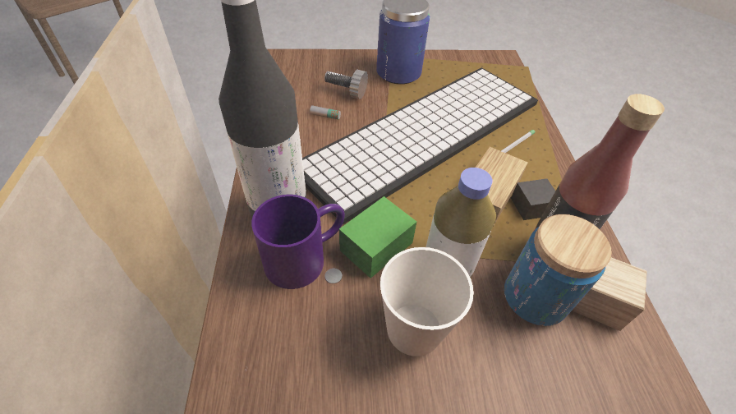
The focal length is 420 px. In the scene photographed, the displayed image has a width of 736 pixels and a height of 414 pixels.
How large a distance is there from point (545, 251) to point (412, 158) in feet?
0.883

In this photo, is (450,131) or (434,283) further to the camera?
(450,131)

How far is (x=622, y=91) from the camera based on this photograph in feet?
7.213

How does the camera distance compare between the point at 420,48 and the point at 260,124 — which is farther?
the point at 420,48

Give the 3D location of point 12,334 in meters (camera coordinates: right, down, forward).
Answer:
(-0.363, 0.131, 0.430)

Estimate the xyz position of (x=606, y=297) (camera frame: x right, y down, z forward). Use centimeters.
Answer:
(25.4, 9.7, 44.9)

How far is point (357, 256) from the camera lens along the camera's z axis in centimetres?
50.2

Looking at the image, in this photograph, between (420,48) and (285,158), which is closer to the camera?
(285,158)

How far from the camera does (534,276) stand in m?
0.426

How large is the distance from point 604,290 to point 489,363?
14.5 centimetres

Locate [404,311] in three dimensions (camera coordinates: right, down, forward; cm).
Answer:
(4.1, 11.9, 47.8)

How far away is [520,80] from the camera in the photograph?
0.799 meters

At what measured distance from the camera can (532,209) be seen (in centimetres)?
55.9

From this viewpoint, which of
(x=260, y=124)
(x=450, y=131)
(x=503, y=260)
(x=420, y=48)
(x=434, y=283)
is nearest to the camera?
(x=260, y=124)

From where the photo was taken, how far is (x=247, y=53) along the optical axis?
376 mm

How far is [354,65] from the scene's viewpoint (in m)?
0.815

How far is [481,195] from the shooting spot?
39.9 centimetres

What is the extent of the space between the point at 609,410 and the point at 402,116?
0.479m

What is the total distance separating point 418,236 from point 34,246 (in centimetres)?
44.2

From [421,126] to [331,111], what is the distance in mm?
151

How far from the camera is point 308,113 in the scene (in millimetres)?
712

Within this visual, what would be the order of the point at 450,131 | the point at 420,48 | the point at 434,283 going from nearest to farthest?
1. the point at 434,283
2. the point at 450,131
3. the point at 420,48

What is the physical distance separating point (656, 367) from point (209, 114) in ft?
6.320
